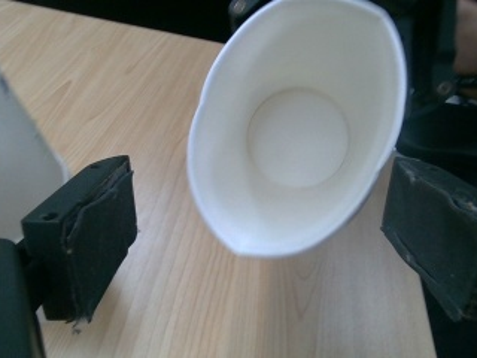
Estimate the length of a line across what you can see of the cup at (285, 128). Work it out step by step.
Physical size ≈ 8.1 cm
Opposite edges: (191, 128), (398, 128)
Size in pixels = 398 - 191 = 207 px
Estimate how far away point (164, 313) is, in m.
0.226
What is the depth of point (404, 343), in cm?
23.4
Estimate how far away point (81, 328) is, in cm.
21.4
